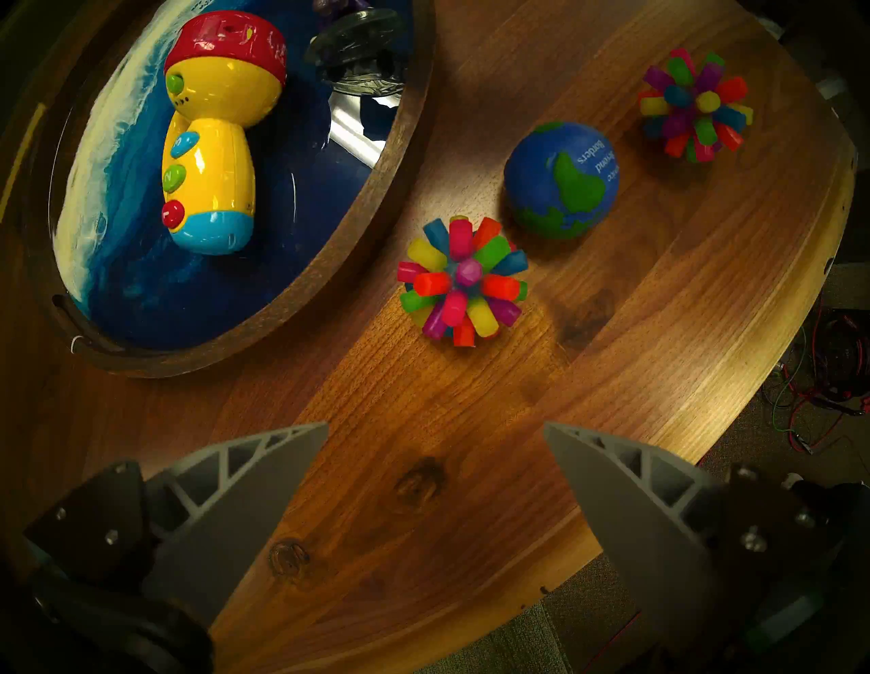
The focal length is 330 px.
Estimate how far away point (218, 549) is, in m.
0.061
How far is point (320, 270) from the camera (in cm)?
18.7
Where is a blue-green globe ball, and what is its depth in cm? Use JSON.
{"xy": [560, 172], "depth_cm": 15.4}
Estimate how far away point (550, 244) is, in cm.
21.8
